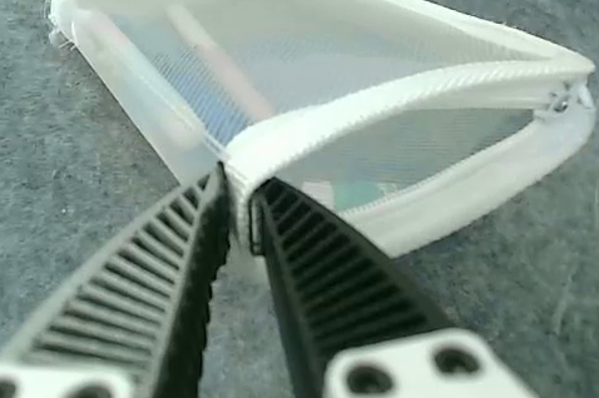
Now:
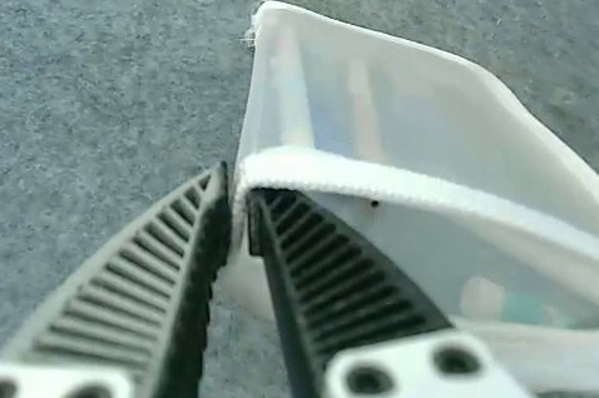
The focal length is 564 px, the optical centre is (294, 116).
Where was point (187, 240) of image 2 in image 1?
on the gripper
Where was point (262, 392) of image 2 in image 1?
hidden
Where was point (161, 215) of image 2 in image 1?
on the gripper
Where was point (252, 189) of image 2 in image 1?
on the gripper
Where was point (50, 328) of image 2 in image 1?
on the gripper
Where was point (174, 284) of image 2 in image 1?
on the gripper
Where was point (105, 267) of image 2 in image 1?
on the gripper
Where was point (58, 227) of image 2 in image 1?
out of view
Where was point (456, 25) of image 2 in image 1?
out of view
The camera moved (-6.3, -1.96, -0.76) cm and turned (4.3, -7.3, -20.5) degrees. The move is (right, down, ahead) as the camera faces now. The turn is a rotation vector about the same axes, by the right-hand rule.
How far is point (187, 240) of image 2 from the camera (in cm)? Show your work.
Same point in image 1: it moves with the camera, so can't triangulate
Estimated depth ~ 10.9 cm
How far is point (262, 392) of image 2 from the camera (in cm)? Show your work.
Same point in image 1: hidden, so can't triangulate
Estimated depth ~ 24.7 cm
